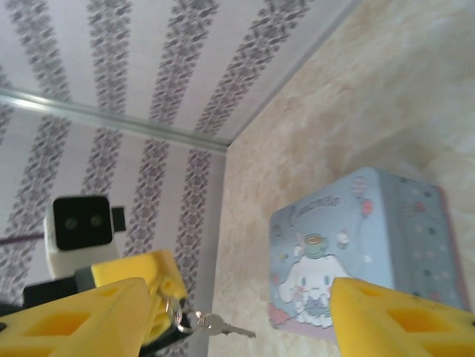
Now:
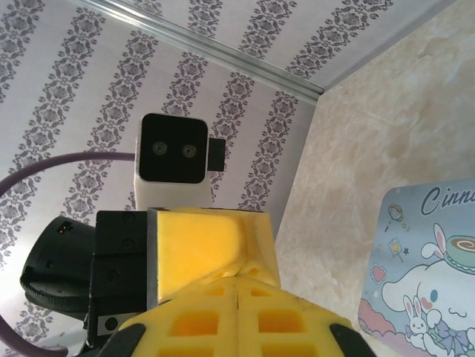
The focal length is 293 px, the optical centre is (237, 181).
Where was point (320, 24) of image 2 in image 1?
[212, 93]
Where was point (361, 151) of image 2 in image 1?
[263, 188]
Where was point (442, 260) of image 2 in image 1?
[304, 255]
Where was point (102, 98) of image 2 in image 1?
[18, 183]
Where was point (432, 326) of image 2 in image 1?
[306, 303]
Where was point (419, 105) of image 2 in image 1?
[291, 146]
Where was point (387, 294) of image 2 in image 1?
[282, 292]
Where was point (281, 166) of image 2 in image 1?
[207, 214]
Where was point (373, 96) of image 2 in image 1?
[263, 143]
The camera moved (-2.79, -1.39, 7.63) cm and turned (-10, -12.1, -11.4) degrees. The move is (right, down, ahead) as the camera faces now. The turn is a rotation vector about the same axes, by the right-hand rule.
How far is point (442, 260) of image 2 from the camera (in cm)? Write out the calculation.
In image 1: (304, 255)
Lens distortion: small
Without the rotation = (304, 255) rotated by (10, 12.1, 11.4) degrees = (358, 224)
Disparity in x = 358 - 442 = -84 px
Pixels from centre = 358 - 237 = 121 px
Depth = (focal length × move right - pixels from centre × move ahead) / disparity = (293 × (-2.79) - 121 × 7.63) / (-84) = (-817.47 - 923.23) / (-84) = -1740.7 / (-84) = 20.7 cm
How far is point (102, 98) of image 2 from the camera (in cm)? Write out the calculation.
In image 1: (18, 183)
Lens distortion: small
Without the rotation = (18, 183) rotated by (10, 12.1, 11.4) degrees = (106, 101)
Disparity in x = 106 - 102 = 4 px, too small to triangulate
Depth ≈ 71.2 cm
